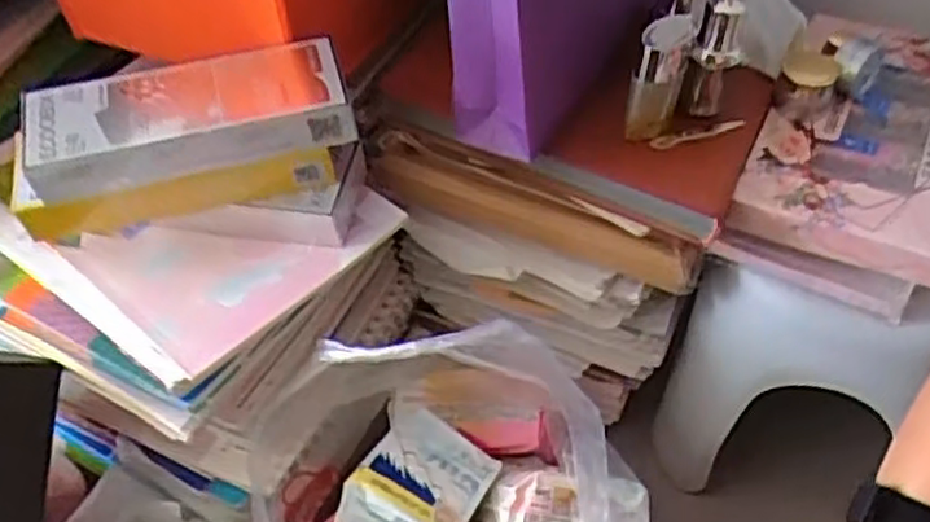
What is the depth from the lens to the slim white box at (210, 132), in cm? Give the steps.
Edge pixels: (20, 155), (345, 89)
True size across the view ≈ 20.2 cm
Apparent size = sqrt((345 - 20)^2 + (155 - 89)^2) = 332 px
Focal length ≈ 900 px
Depth = focal length * true size / apparent size = 900 * 20.2 / 332 = 54.8 cm
